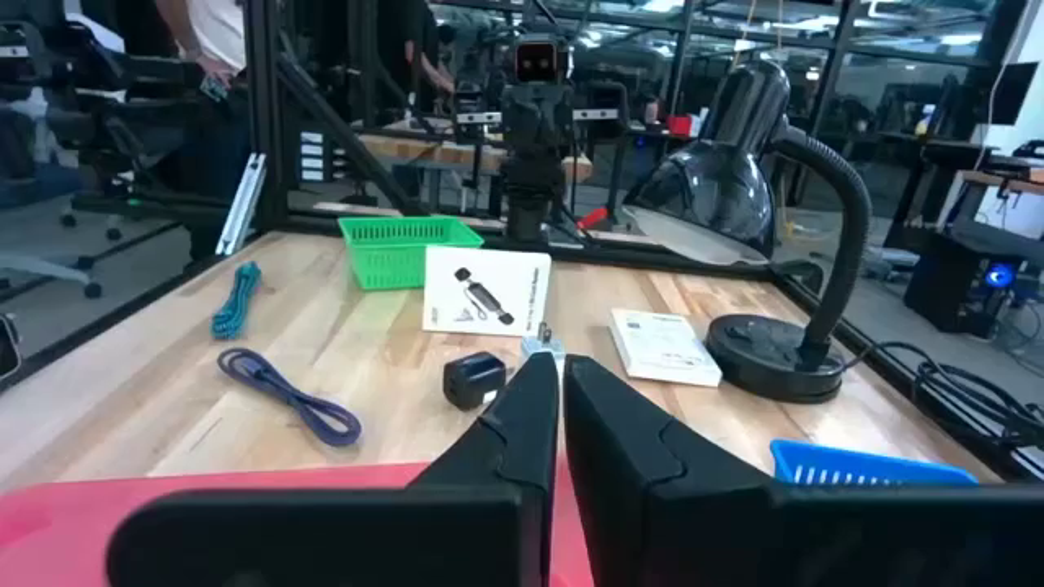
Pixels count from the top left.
Q: The gripper is over the gloss-black lamp and must go to the matt white card near (483, 284). Which way across the image should it move, left or right?
A: Left
Q: If this photo were rotated 90 degrees counterclockwise, would the gloss-black lamp be below or above the matt white card near (483, 284)?
A: Above
